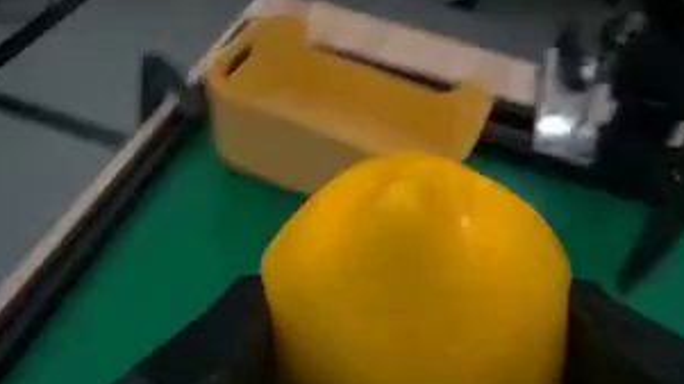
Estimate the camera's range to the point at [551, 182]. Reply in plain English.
64.0 centimeters, roughly.

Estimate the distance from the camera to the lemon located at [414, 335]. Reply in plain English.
About 8.7 centimeters.

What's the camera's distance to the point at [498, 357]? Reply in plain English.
Around 8.8 centimeters.

